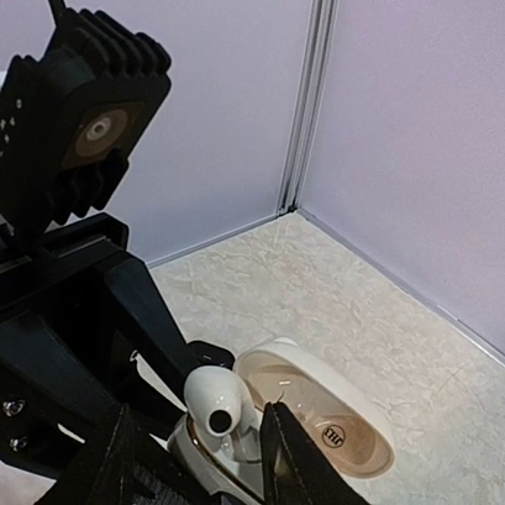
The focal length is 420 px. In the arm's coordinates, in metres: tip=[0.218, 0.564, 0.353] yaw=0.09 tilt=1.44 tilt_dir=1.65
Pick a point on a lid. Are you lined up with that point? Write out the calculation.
Lid: at (345, 424)
Spot straight below the gripper: (196, 424)
Error right in the picture: about 0.040 m
Error up in the picture: about 0.000 m
Picture right, in the arm's axes = (cos(yaw), sin(yaw)) = (cos(0.09), sin(0.09)) = (0.996, 0.090)
Picture up, in the arm's axes = (-sin(yaw), cos(yaw)) = (-0.090, 0.996)
Move = error right * picture right + error up * picture up = 0.040 * (0.996, 0.090) + 0.000 * (-0.090, 0.996) = (0.040, 0.004) m
Target = tip + move = (0.218, 0.564) + (0.040, 0.004) = (0.258, 0.568) m
Distance to move = sqrt(0.040^2 + 0.004^2) = 0.040 m
Lined up (within 0.02 m)? 0.040 >= 0.02, so no
